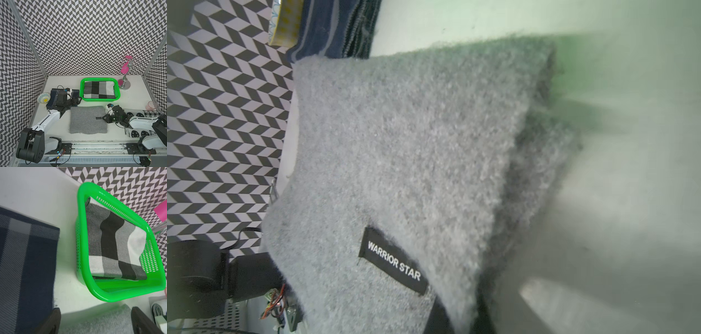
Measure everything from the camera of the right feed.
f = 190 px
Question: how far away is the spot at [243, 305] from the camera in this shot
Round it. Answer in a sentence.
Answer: That's 19 inches.

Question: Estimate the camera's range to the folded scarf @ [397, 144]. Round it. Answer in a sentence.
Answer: I'd estimate 4 inches.

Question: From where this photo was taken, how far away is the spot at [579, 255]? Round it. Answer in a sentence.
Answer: It's about 3 inches away.

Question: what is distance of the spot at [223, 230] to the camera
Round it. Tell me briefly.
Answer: Depth: 22 inches.

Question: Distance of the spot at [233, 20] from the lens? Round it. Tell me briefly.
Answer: Around 16 inches.

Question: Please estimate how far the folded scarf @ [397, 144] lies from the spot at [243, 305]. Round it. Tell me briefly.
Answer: roughly 28 inches

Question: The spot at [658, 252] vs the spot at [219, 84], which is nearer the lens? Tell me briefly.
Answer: the spot at [658, 252]

